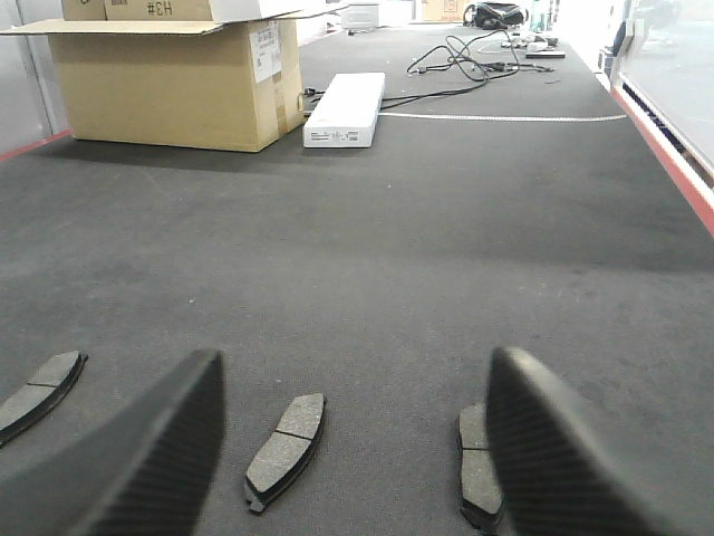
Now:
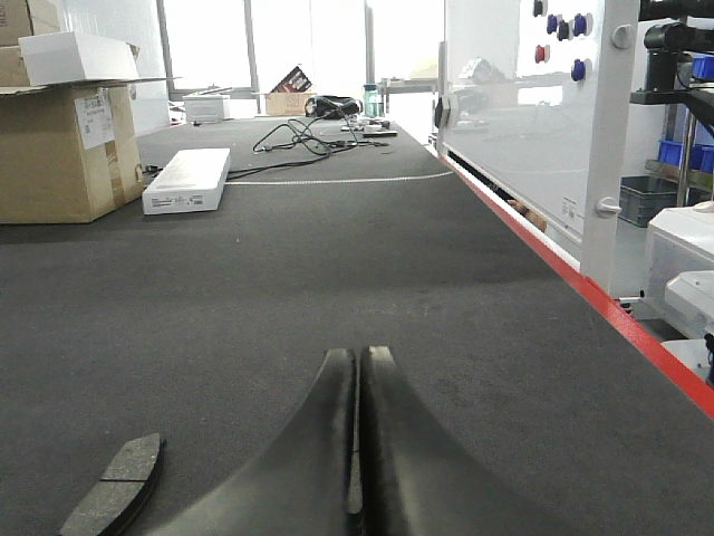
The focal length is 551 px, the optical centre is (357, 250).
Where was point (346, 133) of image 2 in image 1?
[506, 51]
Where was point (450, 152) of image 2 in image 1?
[625, 86]
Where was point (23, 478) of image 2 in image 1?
hidden
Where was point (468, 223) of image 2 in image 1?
[636, 188]
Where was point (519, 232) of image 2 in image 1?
[697, 208]
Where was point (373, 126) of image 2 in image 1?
[538, 44]
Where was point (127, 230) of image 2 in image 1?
[289, 164]
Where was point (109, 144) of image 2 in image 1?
[277, 75]
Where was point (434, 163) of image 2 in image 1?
[605, 100]
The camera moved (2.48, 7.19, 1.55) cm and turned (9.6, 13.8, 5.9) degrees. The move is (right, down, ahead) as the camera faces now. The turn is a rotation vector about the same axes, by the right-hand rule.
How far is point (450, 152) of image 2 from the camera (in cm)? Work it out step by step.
Match in image 1: (625, 86)
Lens distortion: small
With the camera's turn undone = (625, 86) rotated by (-9.6, -13.8, -5.9) degrees = (458, 174)
Disparity in y = 174 − 152 = 22 px
Pixels from centre = 174 − 250 = -76 px
Depth = (focal length × move down − pixels from centre × move ahead) ÷ disparity = (551 × 7.19 − (-76) × 1.55) ÷ 22 = (3961.69 − (-117.8)) ÷ 22 = 4079.49 ÷ 22 = 185.4 cm
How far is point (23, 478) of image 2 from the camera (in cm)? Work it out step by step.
Match in image 1: hidden, so can't triangulate
Estimated depth ≈ 39.2 cm
